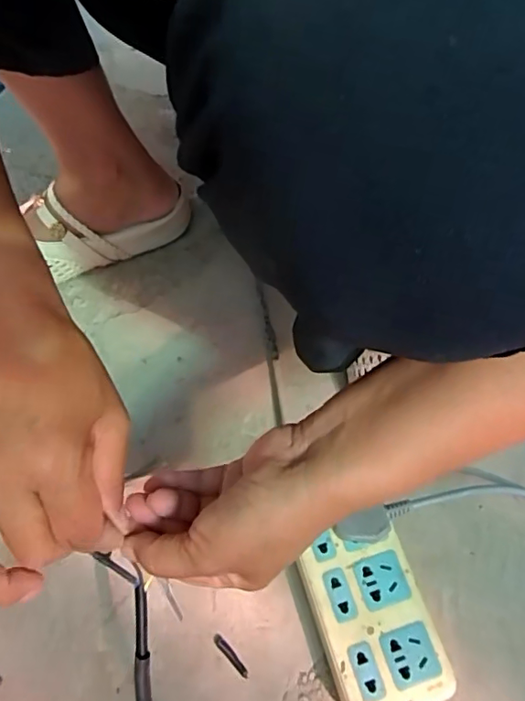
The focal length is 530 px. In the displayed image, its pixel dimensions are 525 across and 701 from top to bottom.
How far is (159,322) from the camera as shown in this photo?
0.528 m

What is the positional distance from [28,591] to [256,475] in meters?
0.115

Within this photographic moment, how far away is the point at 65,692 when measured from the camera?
37.8cm

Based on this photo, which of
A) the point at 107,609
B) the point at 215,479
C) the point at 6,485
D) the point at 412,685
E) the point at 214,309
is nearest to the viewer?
the point at 6,485

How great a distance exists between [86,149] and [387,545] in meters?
0.411

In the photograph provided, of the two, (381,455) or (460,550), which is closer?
(381,455)

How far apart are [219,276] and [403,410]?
0.344 meters

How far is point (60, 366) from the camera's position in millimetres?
251

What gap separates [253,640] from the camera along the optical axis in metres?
0.396

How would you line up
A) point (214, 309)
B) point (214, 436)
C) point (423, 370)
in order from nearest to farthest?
1. point (423, 370)
2. point (214, 436)
3. point (214, 309)

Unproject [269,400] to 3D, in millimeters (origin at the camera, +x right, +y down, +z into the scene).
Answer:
(6, 46, 487)

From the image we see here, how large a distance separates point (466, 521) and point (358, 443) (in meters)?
0.252

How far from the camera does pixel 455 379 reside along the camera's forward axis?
240 millimetres

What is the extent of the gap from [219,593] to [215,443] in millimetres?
122

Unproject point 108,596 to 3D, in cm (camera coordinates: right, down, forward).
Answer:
(-11.9, 19.0, 40.8)

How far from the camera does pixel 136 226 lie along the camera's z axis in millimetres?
537

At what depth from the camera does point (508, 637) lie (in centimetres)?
40.4

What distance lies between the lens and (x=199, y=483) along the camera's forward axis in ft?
1.033

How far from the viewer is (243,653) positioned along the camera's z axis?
1.284ft

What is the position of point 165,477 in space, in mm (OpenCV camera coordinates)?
(-58, 76, 315)

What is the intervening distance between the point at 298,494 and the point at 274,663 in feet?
0.731

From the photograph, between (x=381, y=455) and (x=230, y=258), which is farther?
(x=230, y=258)

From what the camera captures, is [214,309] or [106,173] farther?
[214,309]
